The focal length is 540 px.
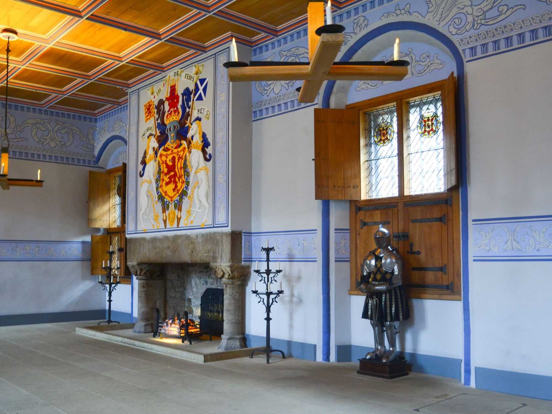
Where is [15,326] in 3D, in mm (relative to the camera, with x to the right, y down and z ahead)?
(-4969, 2288, 10309)

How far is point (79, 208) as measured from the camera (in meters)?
11.7

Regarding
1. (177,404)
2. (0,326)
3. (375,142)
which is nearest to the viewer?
(177,404)

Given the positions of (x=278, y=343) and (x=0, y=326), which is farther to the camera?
(x=0, y=326)

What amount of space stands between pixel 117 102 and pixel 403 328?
7.60 metres

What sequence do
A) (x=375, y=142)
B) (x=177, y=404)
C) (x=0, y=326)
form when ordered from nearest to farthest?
(x=177, y=404) < (x=375, y=142) < (x=0, y=326)

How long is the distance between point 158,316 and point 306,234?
2.82 meters

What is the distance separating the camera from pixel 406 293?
6081 millimetres

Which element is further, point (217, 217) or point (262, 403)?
point (217, 217)

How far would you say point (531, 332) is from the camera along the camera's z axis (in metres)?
4.85

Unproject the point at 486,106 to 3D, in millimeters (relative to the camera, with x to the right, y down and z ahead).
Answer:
(2104, -1002, 5343)

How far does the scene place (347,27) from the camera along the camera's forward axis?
6.69 meters

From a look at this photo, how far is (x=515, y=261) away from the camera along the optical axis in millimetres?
4986

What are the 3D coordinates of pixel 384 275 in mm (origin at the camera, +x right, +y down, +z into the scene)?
(1166, 738, 5756)

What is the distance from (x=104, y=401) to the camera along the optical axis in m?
4.74

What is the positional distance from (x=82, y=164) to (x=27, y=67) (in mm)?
3206

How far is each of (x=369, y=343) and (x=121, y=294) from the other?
6384 millimetres

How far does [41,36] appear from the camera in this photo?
774 cm

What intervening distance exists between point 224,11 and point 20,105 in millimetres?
6164

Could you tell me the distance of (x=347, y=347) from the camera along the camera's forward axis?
6.62 metres

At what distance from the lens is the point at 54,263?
11.2 metres

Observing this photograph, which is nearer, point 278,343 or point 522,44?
point 522,44

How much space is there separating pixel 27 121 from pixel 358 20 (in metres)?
7.61
